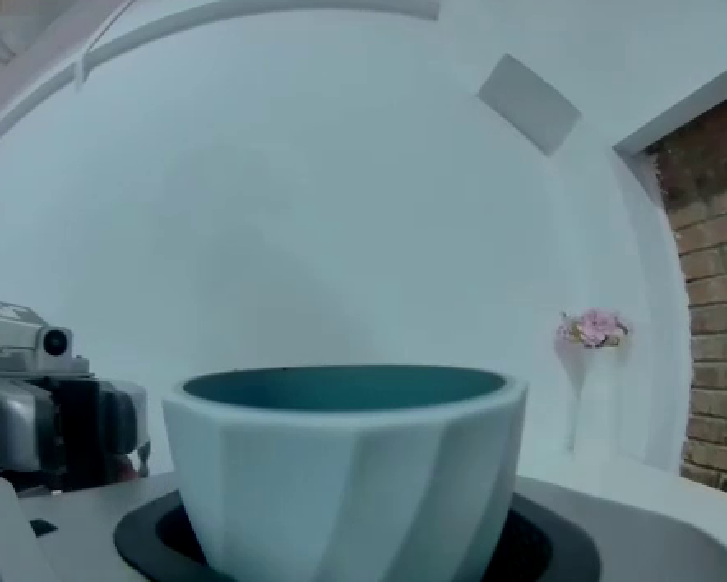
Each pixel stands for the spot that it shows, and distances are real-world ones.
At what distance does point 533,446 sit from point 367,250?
0.492 metres

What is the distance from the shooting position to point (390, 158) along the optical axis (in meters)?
0.457

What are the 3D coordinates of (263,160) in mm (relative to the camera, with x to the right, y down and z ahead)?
(-178, -246, 425)

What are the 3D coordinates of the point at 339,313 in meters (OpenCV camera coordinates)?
(-0.037, 0.034, 0.381)

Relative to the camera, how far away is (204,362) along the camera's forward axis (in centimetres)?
33.6

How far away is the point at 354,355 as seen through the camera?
37.0 cm

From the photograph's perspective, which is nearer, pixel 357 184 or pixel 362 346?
pixel 362 346

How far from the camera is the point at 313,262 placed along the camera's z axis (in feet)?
1.292

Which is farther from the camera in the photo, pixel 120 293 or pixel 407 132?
pixel 407 132

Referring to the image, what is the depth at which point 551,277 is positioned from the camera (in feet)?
1.494

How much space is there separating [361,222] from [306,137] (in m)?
0.211

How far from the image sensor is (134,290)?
34.4cm

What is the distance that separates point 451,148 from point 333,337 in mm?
450

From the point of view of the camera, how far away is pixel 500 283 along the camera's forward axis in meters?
0.433

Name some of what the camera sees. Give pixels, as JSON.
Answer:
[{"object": "cup", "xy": [349, 523]}]

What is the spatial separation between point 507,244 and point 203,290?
0.551 metres

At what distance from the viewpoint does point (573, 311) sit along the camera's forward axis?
17.58 inches

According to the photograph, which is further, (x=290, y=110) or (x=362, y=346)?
(x=290, y=110)
